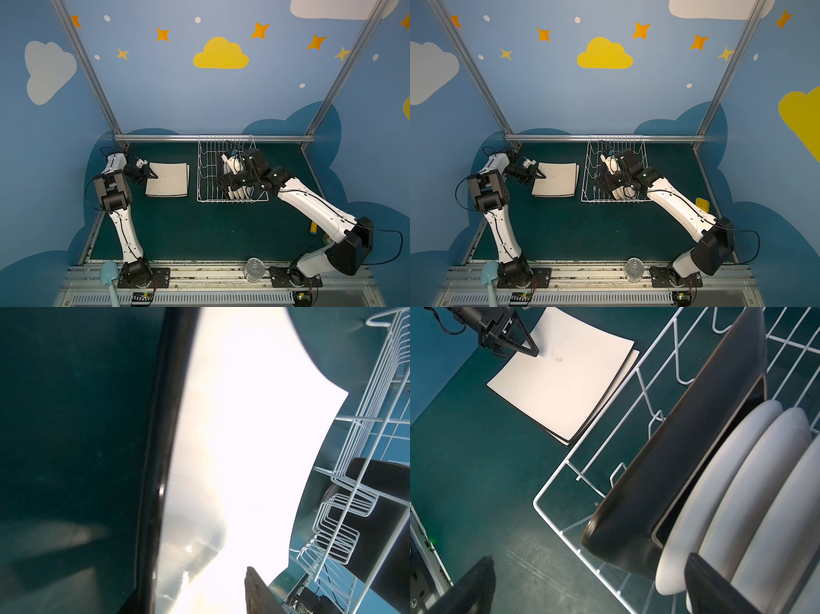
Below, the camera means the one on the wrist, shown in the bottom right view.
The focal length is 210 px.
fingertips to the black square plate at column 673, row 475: 7.8 cm
